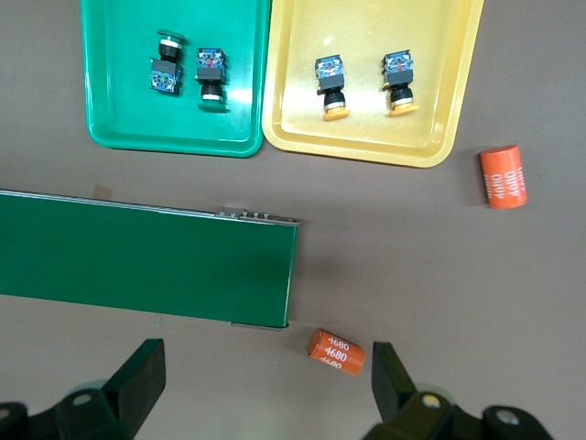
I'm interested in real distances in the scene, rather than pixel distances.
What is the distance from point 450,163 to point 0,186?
2.266 ft

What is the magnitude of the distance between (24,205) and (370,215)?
1.599ft

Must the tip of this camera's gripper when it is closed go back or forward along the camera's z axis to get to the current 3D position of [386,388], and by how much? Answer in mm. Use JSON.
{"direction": "back", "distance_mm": 40}

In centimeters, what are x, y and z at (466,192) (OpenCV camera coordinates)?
(25.5, -4.4, 52.5)

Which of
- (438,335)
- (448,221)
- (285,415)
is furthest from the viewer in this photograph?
(285,415)

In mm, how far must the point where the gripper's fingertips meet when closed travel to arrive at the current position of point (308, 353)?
435

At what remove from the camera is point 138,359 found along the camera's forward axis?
13.0 cm

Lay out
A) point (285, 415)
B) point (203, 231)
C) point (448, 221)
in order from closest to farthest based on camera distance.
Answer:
point (203, 231) < point (448, 221) < point (285, 415)

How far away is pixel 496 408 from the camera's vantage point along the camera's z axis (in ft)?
0.331

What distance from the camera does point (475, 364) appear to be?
1.913 ft

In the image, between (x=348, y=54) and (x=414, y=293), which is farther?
(x=414, y=293)

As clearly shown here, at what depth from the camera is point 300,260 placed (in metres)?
0.556

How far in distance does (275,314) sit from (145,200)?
26.5 centimetres

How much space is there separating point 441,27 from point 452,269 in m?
0.349

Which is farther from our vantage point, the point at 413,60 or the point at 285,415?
the point at 285,415

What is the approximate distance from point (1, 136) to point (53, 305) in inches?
11.03

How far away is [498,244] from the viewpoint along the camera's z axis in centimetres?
53.9

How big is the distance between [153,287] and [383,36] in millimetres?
473

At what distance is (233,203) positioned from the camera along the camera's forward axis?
542 mm

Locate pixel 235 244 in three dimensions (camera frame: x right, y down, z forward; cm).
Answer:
(-8.1, 3.1, 48.2)

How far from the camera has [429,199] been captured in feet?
1.735

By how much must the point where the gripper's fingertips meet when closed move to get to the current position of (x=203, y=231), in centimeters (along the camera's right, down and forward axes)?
(-11.3, -4.6, 31.5)

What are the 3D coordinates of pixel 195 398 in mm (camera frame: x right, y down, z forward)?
(-176, 311, 620)

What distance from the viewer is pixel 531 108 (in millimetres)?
496

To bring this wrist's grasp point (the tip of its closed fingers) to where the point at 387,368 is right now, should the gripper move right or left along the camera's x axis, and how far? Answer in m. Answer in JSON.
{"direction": "right", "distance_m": 0.043}

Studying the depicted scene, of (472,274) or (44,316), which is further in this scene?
(44,316)

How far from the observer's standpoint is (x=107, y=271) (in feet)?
1.624
